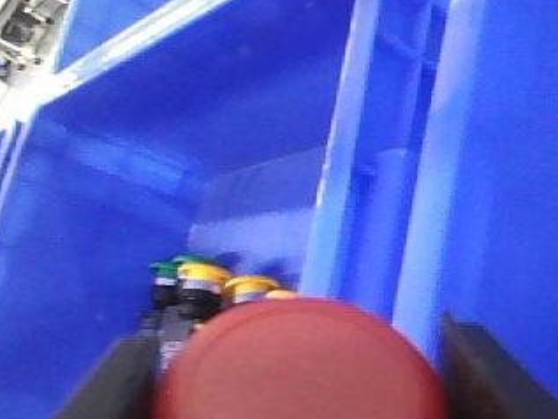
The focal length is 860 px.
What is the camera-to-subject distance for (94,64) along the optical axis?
597mm

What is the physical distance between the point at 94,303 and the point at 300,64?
30.3cm

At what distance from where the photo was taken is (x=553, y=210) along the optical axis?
27.1 cm

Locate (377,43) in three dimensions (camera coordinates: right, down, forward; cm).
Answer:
(3.6, -6.1, 31.1)

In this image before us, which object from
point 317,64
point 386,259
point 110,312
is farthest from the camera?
point 110,312

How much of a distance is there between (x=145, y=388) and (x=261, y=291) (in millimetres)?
493

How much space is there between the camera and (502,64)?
268mm

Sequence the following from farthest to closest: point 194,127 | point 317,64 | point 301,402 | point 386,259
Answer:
point 194,127, point 317,64, point 386,259, point 301,402

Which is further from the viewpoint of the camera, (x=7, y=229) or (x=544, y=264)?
(x=7, y=229)

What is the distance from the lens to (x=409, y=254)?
10.09 inches

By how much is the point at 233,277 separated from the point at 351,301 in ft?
1.054

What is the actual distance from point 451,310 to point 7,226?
48.4 cm

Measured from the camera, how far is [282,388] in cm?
9.7

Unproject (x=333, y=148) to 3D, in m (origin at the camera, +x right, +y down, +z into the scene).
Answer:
(0.019, -0.021, 0.302)

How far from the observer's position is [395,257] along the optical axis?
301mm

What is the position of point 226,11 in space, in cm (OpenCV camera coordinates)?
(-2.7, -10.2, 43.7)

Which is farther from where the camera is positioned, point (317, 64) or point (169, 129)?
point (169, 129)

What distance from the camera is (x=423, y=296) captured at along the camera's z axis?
0.246 m

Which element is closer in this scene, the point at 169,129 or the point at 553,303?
the point at 553,303

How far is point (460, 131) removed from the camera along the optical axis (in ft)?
0.842

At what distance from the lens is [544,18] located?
0.922 feet

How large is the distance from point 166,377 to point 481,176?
0.572 ft

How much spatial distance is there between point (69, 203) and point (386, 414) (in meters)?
0.616
